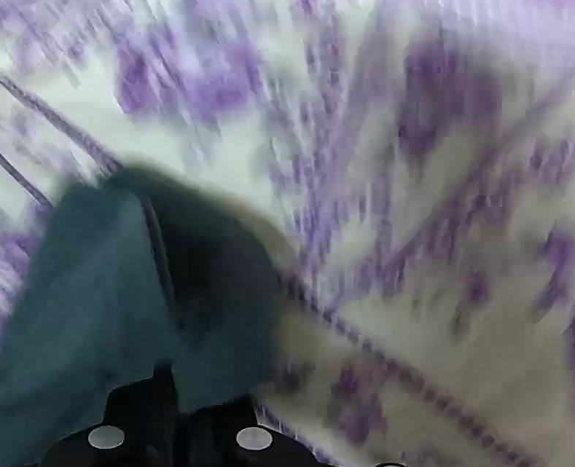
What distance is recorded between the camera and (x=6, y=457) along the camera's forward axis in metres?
0.128

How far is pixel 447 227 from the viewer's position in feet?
0.383

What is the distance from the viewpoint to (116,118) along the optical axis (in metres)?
0.159

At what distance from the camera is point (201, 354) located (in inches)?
4.73

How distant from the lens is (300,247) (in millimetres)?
126

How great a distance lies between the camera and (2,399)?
0.135 m

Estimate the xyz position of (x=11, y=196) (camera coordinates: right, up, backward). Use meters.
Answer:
(-0.117, 0.017, -0.165)

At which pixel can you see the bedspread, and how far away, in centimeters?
[468,178], 11.9 centimeters

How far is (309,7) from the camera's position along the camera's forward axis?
14.8 centimetres

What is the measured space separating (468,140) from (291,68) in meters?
0.062

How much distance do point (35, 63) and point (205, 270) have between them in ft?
0.490

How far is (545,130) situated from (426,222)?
0.048 meters

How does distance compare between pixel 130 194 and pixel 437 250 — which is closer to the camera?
pixel 437 250

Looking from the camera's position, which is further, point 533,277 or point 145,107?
point 145,107

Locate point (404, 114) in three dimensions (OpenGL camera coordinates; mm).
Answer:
(36, 35, -128)

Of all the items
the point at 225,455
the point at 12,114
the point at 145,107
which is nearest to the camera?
the point at 225,455

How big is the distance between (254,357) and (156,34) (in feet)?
0.434

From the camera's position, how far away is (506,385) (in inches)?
3.98
